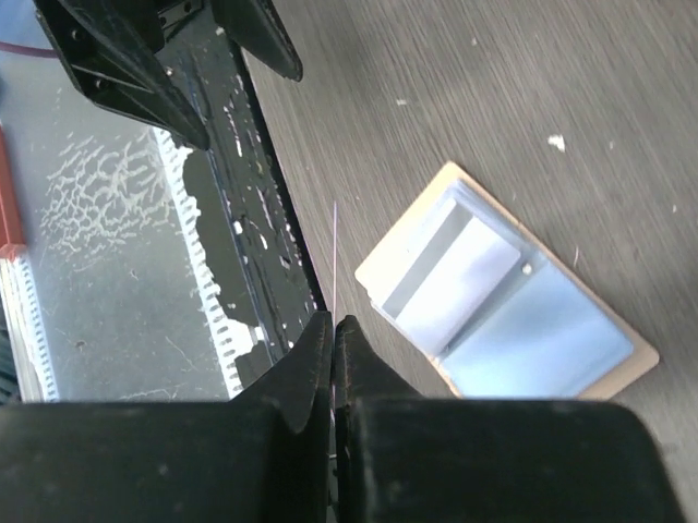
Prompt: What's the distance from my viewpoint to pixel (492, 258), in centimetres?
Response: 27.5 cm

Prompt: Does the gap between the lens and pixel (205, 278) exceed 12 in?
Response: yes

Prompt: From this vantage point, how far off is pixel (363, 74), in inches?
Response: 13.3 in

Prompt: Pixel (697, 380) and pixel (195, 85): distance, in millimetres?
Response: 441 mm

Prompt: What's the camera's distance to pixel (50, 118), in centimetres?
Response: 60.5 cm

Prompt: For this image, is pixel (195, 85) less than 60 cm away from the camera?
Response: yes

